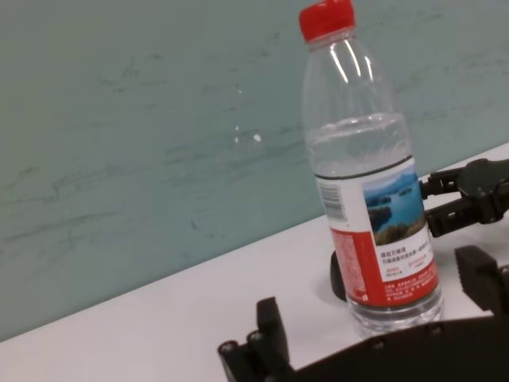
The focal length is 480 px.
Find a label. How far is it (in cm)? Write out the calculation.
Position in the image: (375, 210)
Opposite edges: (334, 246), (426, 226)
Size in pixels = √((426 − 334)² + (246 − 226)²) = 94 px
Physical size ≈ 5.8 cm
Depth = focal length × physical size ÷ size in pixels = 480 × 5.8 ÷ 94 = 29.6 cm
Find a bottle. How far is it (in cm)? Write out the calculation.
Position in the image: (355, 131)
Opposite edges: (316, 175), (410, 153)
Size in pixels = √((410 − 316)² + (175 − 153)²) = 97 px
Physical size ≈ 5.8 cm
Depth = focal length × physical size ÷ size in pixels = 480 × 5.8 ÷ 97 = 28.7 cm
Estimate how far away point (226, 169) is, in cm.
56.9
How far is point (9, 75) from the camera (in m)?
0.473
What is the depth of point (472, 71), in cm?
67.6
